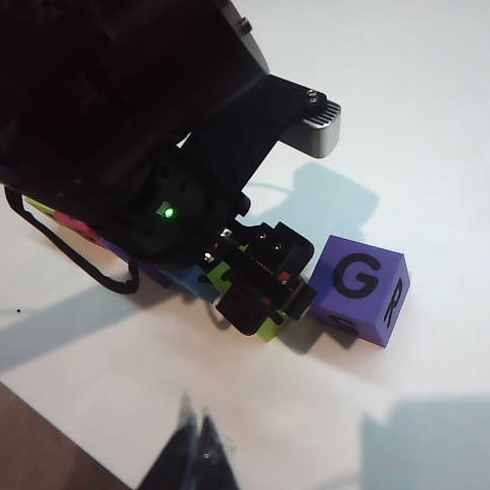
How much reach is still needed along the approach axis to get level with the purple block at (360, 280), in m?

0.176 metres.

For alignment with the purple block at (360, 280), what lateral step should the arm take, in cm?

8.1 centimetres right.

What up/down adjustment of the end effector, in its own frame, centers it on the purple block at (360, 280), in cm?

9.1 centimetres down.

